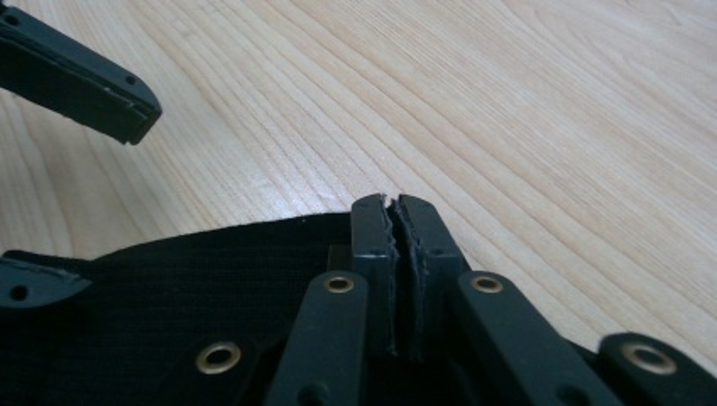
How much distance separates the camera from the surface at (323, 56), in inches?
7.1 in

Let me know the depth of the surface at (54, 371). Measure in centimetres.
8.1 cm

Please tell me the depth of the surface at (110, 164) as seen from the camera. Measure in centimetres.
14.2 cm

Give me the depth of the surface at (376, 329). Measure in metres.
0.075 m

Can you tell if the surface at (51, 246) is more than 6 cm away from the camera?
yes

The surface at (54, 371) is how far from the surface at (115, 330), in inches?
0.5 in

